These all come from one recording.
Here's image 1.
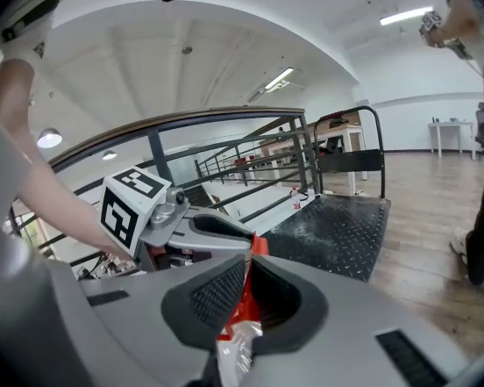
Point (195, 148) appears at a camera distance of 73.5 centimetres.
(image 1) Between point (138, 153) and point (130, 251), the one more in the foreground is point (130, 251).
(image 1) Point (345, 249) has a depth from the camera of 46.0 centimetres.
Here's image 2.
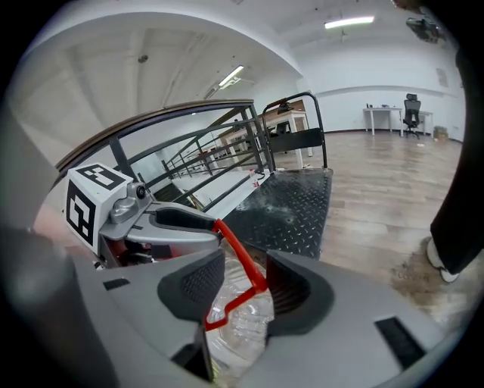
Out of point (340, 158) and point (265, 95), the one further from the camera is point (265, 95).
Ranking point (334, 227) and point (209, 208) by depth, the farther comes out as point (209, 208).
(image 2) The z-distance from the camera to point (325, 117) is 305.6 centimetres.
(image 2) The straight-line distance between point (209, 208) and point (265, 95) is 523.0 centimetres.
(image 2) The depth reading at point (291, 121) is 111.8 centimetres.
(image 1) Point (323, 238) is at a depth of 58.8 centimetres.
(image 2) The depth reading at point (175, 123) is 506.4 centimetres.
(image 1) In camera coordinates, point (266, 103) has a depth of 549.6 centimetres.
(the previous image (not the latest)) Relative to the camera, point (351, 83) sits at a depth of 255.1 centimetres.
